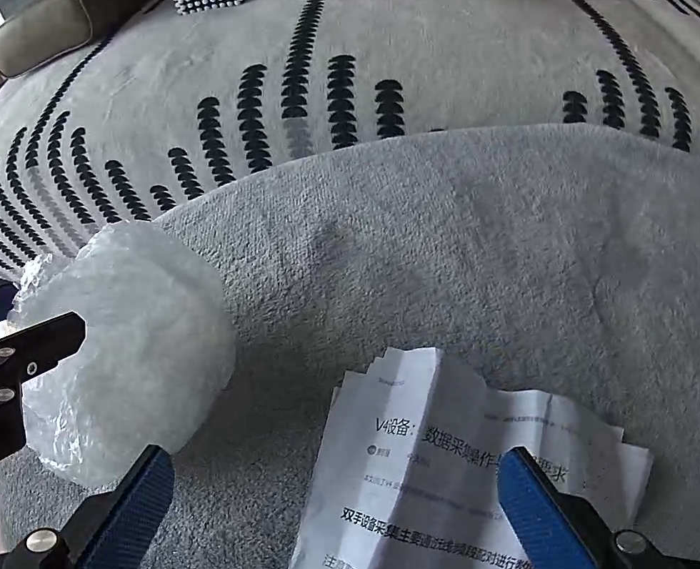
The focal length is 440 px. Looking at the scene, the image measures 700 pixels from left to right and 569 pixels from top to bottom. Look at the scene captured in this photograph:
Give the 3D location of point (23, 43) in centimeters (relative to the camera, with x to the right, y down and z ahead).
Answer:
(-58.9, -46.9, 55.2)

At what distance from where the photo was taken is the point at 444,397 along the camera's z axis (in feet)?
0.645

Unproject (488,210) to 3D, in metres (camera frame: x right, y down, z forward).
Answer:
(0.097, -0.054, 0.299)

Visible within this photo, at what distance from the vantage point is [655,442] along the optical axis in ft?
0.639

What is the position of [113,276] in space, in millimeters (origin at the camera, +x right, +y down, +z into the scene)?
(-114, -6, 191)

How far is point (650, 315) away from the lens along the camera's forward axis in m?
0.240

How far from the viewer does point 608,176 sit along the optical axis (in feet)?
1.016

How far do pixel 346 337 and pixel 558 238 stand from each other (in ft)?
0.529

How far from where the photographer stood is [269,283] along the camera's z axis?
28.5 cm

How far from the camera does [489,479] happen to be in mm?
194

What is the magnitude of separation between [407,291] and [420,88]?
9.51 inches

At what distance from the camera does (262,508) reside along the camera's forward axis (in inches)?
7.99

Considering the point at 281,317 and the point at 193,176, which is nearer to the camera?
the point at 281,317

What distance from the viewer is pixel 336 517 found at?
0.623 ft

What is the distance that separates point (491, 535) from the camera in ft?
0.570

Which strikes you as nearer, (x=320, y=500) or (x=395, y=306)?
(x=320, y=500)

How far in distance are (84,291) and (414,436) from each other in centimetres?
16.8

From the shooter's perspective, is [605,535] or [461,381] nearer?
[605,535]

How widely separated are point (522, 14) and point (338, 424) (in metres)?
0.520

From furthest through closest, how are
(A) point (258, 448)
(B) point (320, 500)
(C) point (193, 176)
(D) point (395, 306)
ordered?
(C) point (193, 176) → (D) point (395, 306) → (A) point (258, 448) → (B) point (320, 500)

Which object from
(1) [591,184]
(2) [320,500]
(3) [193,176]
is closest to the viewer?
(2) [320,500]

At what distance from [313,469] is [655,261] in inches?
10.65

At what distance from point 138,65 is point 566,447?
61.4 centimetres
